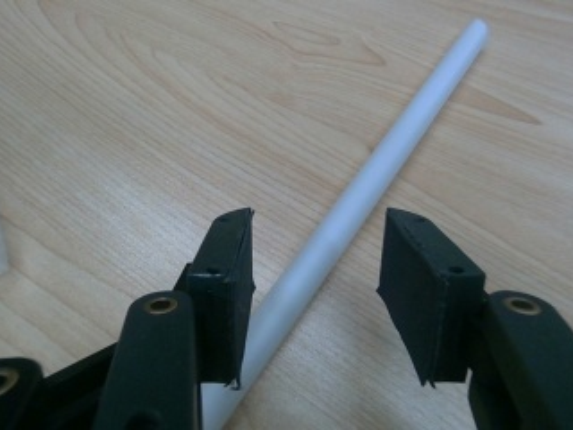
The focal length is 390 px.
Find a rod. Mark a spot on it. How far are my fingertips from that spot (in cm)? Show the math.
Where the fingertips would meet: pixel (316, 237), depth ≈ 11.2 cm
Rod: pixel (391, 153), depth ≈ 14.9 cm
Forward = object depth - fingertip depth = 14.9 - 11.2 = 3.7 cm
Right of the fingertips ≈ 3.2 cm
Down from the fingertips ≈ -3.0 cm
Distance = √(forward² + right² + down²) = √(3.7² + 3.2² + (-3.0)²) = 5.7 cm
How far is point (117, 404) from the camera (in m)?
0.048
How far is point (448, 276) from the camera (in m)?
0.070
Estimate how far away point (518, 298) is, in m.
0.069
